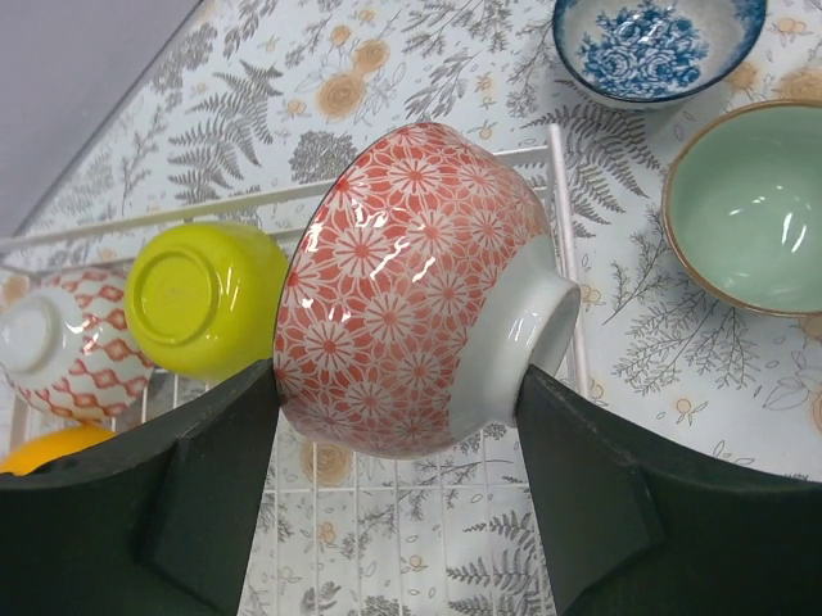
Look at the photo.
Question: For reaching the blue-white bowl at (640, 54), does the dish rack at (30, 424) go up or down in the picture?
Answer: up

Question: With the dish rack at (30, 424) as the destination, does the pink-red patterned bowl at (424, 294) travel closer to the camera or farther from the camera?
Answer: farther

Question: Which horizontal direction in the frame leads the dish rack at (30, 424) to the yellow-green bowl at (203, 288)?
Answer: right

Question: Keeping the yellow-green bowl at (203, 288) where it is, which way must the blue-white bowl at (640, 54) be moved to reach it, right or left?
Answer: left

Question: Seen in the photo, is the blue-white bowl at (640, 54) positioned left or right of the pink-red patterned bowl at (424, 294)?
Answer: right

